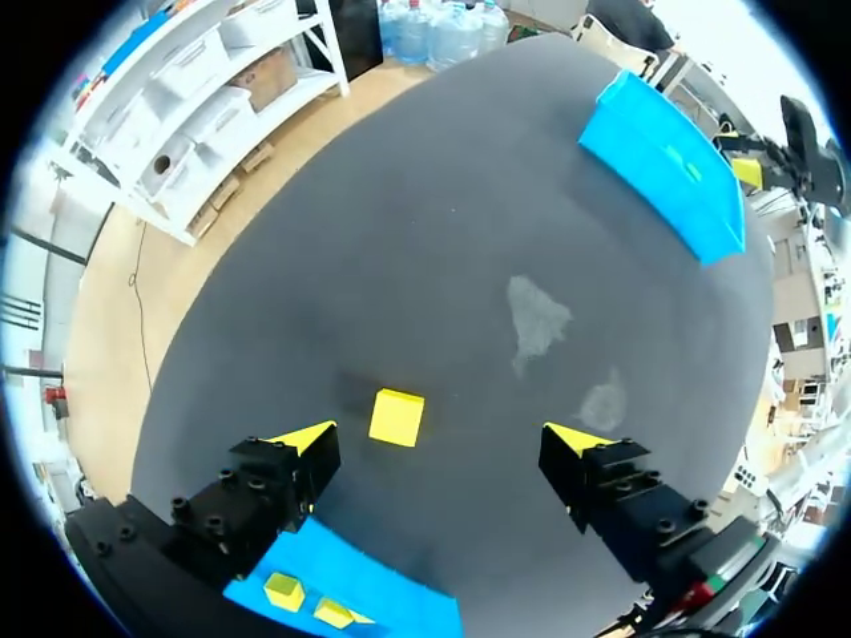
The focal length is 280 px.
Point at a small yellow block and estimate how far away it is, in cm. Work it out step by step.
Pixel: (396, 412)
Opposite edges: (374, 412), (419, 423)
Size in pixels = √((419 - 374)² + (423 - 412)²) = 46 px
True size ≈ 2.9 cm
Depth = focal length × true size / size in pixels = 280 × 2.9 / 46 = 17.7 cm
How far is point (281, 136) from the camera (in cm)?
100.9
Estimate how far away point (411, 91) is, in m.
0.235
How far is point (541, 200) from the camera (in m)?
0.223
